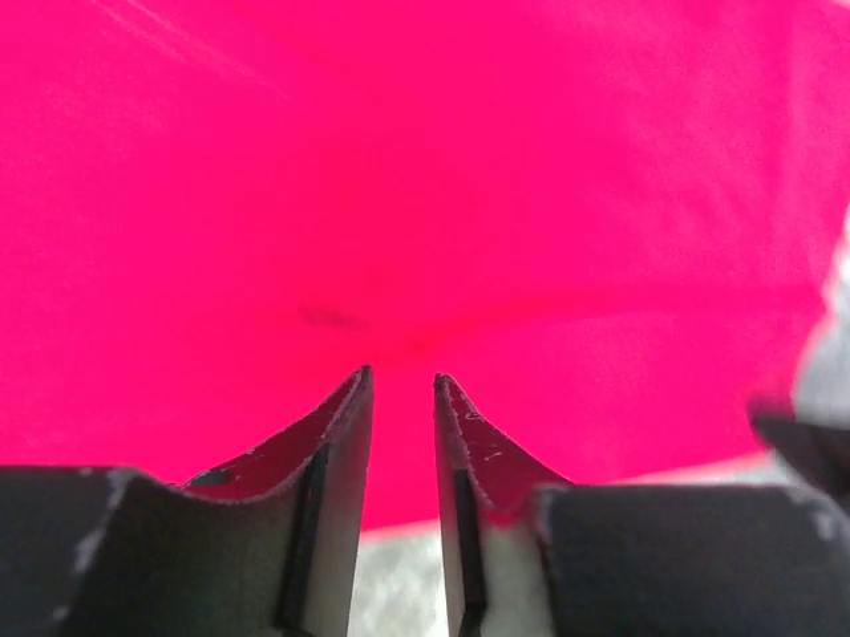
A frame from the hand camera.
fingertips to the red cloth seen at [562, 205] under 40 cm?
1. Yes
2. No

1. Yes

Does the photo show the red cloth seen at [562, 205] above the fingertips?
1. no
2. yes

2. yes

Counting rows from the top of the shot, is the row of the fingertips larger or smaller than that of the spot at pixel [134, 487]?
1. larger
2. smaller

2. smaller

